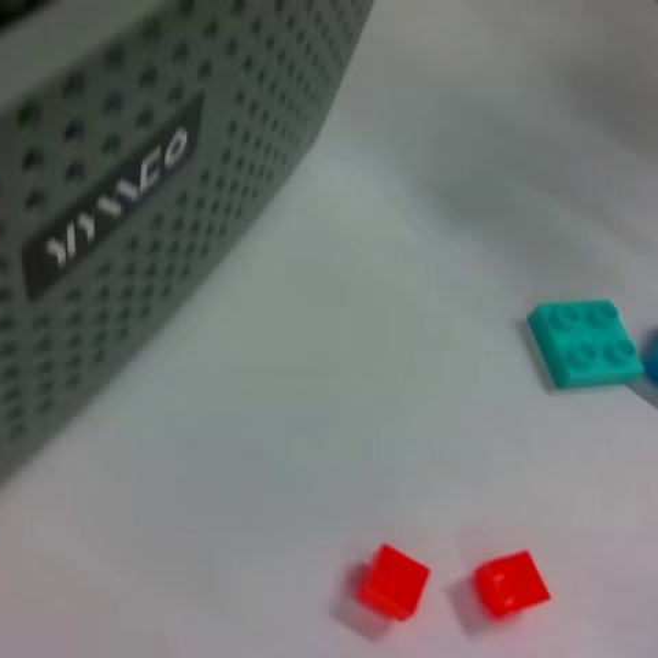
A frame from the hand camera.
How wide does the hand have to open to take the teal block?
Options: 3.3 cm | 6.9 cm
3.3 cm
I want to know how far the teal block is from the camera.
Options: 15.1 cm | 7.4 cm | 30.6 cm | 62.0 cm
30.6 cm
